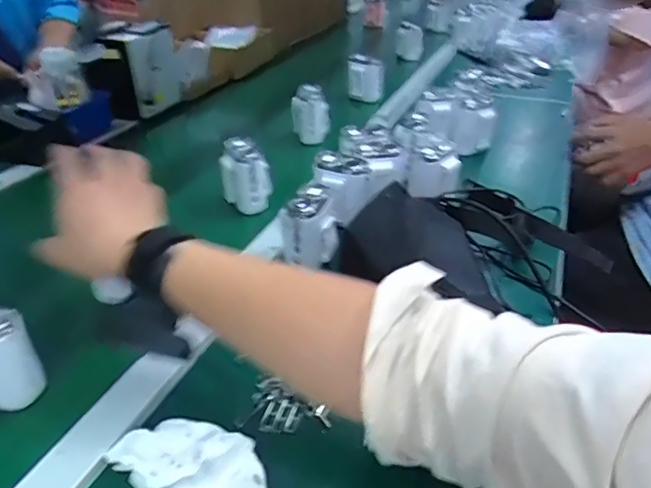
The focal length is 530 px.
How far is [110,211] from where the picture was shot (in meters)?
0.431

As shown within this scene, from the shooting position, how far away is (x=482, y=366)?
276 mm

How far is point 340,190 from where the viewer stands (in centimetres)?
61.0

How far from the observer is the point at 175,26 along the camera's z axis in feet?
4.723

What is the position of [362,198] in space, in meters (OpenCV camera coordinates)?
(0.044, -0.053, 0.622)

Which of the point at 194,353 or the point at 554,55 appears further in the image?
the point at 554,55

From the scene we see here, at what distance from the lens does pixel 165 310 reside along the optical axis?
39.1cm

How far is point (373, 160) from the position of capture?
656 mm

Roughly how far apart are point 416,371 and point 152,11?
1448mm

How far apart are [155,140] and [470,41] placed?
2.856ft

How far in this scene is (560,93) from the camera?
3.531 feet

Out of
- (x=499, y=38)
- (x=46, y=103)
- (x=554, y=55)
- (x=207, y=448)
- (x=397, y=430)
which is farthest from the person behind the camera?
(x=499, y=38)

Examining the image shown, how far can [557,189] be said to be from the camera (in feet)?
2.468

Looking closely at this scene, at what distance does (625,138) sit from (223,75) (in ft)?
2.681

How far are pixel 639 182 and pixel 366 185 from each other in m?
0.545

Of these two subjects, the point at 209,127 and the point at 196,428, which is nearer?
the point at 196,428

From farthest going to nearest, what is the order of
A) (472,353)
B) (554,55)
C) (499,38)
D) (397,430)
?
(499,38), (554,55), (397,430), (472,353)

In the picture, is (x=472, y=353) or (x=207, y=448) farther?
(x=207, y=448)

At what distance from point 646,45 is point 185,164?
1282mm

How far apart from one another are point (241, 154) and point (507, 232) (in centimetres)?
33.6

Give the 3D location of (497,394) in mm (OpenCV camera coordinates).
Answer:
(87, 76, 266)

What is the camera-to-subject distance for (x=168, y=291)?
37.6cm

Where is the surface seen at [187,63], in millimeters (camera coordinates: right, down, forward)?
(-277, -362, 1061)
